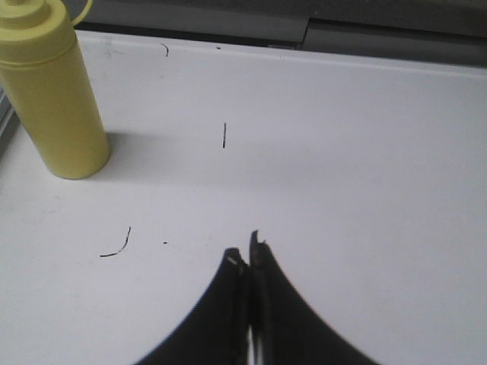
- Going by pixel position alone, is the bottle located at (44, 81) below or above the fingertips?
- above
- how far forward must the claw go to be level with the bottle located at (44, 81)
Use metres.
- 0.179 metres
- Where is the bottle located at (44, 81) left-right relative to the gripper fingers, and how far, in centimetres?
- left 14.6 centimetres
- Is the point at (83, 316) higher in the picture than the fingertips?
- no
